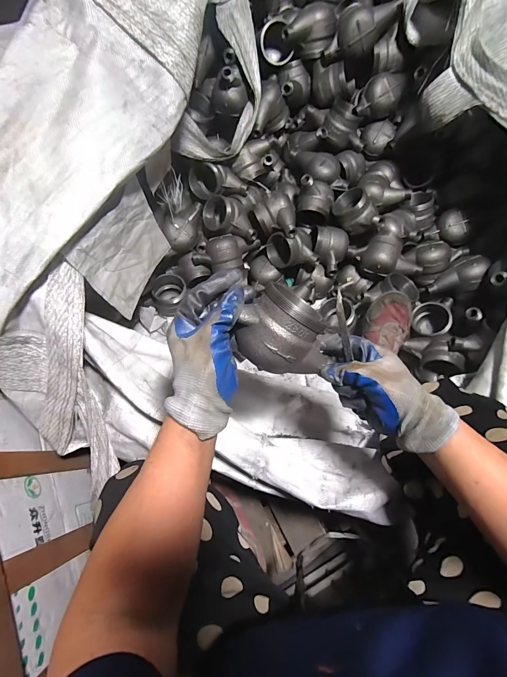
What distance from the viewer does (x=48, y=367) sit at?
1.635ft

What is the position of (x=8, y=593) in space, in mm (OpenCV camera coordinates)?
(-299, 310, 395)

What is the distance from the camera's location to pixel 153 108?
483mm

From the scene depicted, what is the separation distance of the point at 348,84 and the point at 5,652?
1.105 m

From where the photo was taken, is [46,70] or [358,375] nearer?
[358,375]

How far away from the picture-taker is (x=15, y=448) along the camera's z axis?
0.523m

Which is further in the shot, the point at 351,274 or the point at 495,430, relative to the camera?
the point at 351,274

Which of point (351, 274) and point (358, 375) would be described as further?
point (351, 274)

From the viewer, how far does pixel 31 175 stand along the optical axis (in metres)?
0.430

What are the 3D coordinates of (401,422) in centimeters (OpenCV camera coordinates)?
(14.8, 8.4, 32.6)

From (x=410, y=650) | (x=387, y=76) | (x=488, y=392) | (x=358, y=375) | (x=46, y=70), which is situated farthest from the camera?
(x=387, y=76)

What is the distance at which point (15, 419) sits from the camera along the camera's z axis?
538 millimetres

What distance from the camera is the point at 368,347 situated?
1.224ft

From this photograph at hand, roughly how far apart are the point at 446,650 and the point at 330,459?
0.289m

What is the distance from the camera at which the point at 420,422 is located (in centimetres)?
31.5

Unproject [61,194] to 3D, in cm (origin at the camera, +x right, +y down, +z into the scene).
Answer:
(-25.8, -19.2, 43.6)

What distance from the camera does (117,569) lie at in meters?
0.256

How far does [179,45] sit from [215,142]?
0.320 meters

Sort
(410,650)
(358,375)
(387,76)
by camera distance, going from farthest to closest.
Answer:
(387,76)
(358,375)
(410,650)

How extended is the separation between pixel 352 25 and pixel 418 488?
0.846 metres

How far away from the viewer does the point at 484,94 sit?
52.8 cm

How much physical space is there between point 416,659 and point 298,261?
617 millimetres

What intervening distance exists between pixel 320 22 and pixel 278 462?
2.812 feet
